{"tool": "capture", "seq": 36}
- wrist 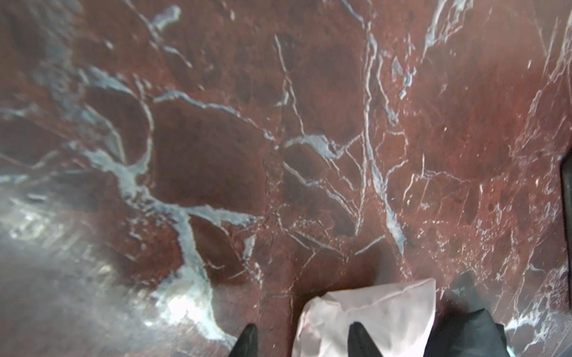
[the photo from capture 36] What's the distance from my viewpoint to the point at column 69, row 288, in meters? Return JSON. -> {"value_m": 0.085}
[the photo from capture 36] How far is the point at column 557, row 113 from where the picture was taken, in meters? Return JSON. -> {"value_m": 0.181}
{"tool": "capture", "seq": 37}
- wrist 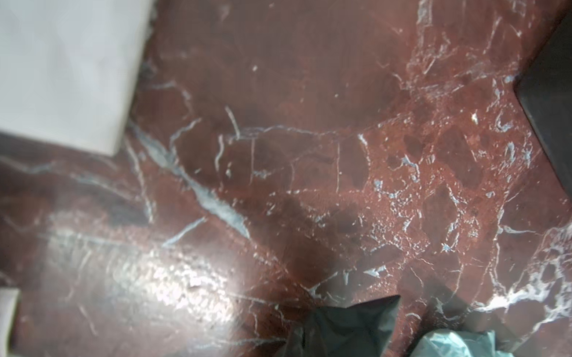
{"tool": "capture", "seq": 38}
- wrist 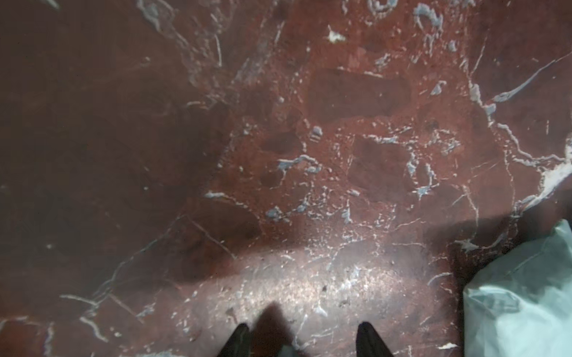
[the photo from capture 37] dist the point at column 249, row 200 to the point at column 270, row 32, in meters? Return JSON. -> {"value_m": 0.070}
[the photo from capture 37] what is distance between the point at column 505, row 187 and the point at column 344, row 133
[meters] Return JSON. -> {"value_m": 0.146}
